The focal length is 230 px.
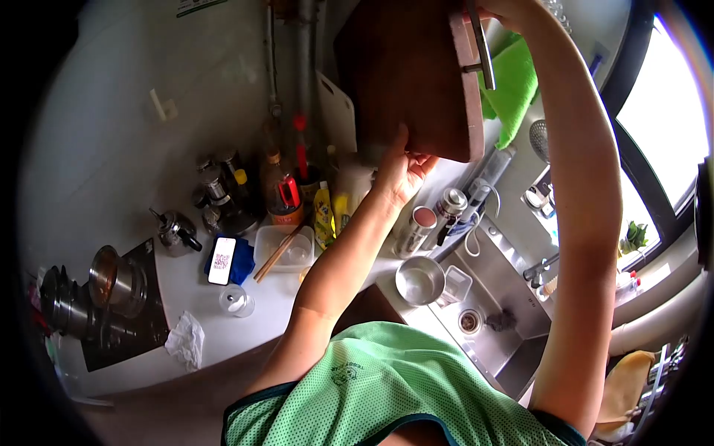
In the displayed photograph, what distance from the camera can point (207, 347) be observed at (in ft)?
1.462

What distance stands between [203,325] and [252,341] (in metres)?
0.165

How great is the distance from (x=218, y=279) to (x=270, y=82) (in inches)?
23.32

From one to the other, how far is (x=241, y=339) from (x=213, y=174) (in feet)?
1.552

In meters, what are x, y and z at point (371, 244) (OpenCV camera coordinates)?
(0.009, 0.042, 0.313)

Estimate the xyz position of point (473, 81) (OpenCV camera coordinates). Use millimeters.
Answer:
(114, -139, 191)

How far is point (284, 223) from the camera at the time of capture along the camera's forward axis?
0.619m

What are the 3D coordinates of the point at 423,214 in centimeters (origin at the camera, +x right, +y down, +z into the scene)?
(14.5, 0.2, 55.4)

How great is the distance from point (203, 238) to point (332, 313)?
1.931 ft

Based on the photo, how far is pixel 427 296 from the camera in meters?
0.625

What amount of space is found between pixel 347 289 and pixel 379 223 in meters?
0.103

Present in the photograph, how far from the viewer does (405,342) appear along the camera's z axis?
0.362 meters

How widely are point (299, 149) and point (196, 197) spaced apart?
35.1 cm

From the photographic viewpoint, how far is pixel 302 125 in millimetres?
551

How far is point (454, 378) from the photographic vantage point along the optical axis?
0.211 m

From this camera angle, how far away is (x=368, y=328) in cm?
45.2

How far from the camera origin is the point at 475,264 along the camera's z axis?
94.1 cm

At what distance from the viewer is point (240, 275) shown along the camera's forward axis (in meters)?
0.576
